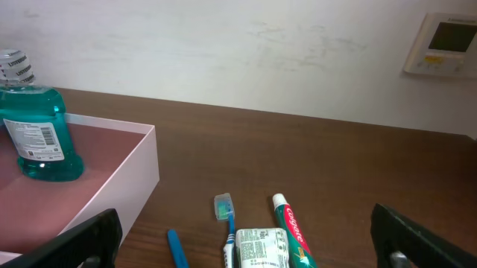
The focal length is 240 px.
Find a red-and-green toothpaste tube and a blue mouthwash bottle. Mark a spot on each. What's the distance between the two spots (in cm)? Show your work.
Red-and-green toothpaste tube: at (292, 229), depth ~ 27.9 cm
Blue mouthwash bottle: at (32, 104), depth ~ 27.6 cm
Gap in the image plane ~ 33.3 cm
Depth gap = 27.9 - 27.6 = 0.3 cm
Total distance = sqrt(gap in the image plane**2 + depth gap**2) = sqrt(33.3**2 + 0.3**2) = 33.3 cm
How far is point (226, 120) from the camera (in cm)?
56.4
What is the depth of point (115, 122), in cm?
32.1
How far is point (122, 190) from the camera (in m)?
0.247
